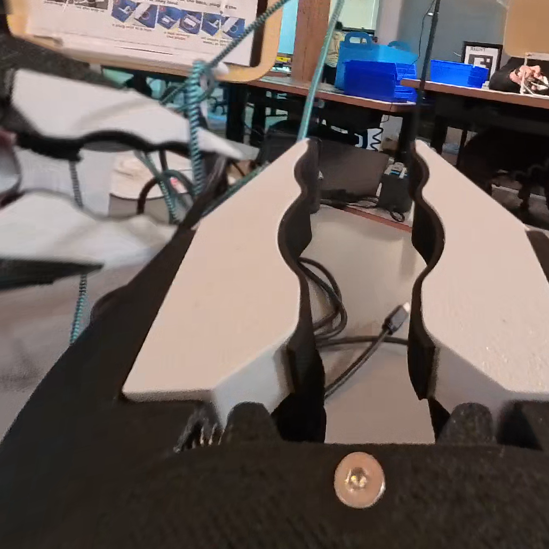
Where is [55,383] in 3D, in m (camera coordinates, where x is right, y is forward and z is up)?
(-0.031, 0.078, -0.014)

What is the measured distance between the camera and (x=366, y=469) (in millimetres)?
57

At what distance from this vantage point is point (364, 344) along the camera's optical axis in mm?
319

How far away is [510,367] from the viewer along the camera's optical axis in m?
0.064

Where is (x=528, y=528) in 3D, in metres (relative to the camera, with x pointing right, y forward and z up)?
(0.028, 0.048, -0.026)

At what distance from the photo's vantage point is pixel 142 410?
0.072m

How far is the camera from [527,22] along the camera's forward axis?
1252 millimetres

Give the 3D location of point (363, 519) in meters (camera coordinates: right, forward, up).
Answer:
(0.011, 0.053, -0.026)

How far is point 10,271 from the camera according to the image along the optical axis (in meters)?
0.185

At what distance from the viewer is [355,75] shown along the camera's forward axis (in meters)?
1.871

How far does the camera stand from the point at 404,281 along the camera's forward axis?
0.402 m

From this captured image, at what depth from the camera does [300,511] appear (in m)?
0.055
